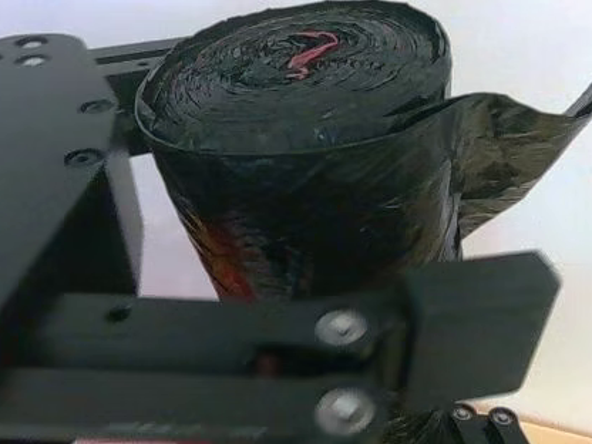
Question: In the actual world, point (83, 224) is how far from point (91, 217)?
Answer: 0.2 centimetres.

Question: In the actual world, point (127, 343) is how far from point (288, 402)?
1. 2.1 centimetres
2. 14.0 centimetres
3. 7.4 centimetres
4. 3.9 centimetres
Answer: 1.

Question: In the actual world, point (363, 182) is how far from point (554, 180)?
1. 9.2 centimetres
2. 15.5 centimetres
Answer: 2.

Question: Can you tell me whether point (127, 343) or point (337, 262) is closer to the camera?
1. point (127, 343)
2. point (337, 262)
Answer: 1.

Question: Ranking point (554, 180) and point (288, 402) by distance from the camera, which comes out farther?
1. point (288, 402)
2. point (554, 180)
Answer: 2.

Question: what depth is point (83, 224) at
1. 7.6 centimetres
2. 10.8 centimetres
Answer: 1.

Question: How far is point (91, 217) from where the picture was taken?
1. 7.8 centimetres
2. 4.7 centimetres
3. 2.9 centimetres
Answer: 1.

